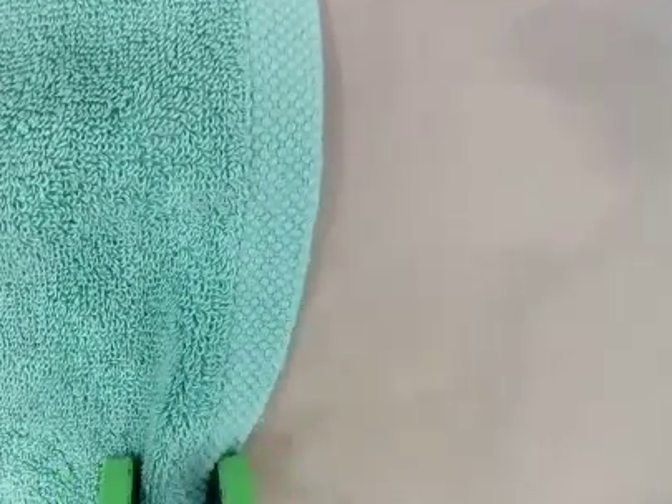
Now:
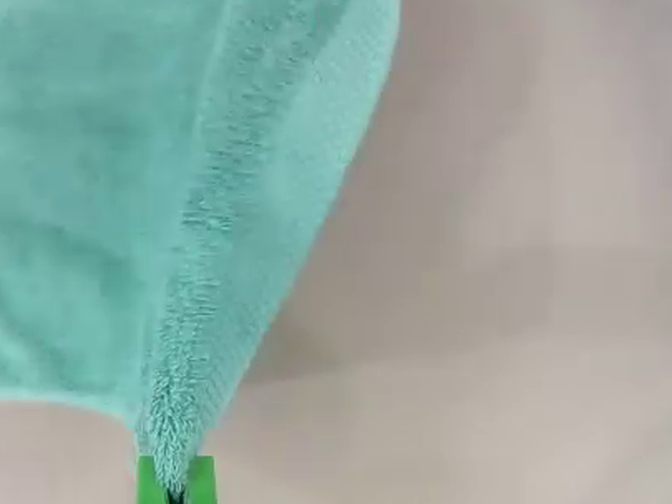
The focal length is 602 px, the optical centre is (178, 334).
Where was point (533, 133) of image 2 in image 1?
[408, 116]
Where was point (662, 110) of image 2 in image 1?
[610, 82]
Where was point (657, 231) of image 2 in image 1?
[604, 263]
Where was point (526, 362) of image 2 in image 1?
[402, 468]
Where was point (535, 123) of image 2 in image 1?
[410, 100]
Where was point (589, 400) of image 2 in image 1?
out of view
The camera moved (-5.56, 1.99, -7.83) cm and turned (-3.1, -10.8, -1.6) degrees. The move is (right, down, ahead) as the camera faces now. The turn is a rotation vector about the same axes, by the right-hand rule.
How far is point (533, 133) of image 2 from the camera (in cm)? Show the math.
In image 1: (408, 116)
Lens distortion: too large to triangulate
Estimated depth ≈ 19.0 cm
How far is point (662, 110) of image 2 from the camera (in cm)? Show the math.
In image 1: (610, 82)
Lens distortion: too large to triangulate
Estimated depth ≈ 17.1 cm
